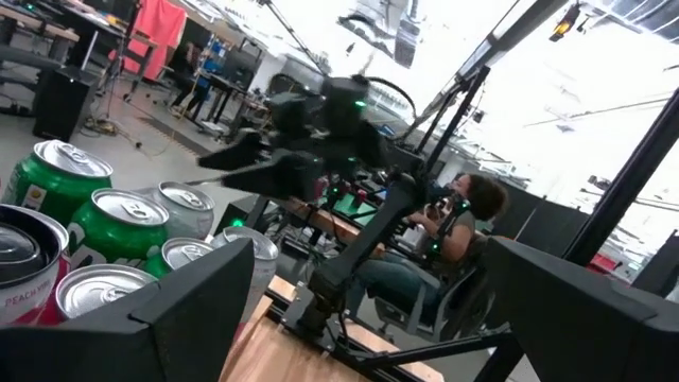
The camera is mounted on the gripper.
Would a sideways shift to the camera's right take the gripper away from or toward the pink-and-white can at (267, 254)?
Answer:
away from
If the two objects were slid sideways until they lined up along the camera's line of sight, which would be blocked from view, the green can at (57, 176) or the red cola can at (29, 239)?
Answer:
the green can
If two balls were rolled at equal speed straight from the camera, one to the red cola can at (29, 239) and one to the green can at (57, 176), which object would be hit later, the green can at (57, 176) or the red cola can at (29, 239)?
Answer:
the green can
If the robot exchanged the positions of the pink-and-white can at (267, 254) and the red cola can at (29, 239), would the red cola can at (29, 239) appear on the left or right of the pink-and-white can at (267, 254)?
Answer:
right
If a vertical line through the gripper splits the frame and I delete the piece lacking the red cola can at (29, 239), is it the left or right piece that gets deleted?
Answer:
right
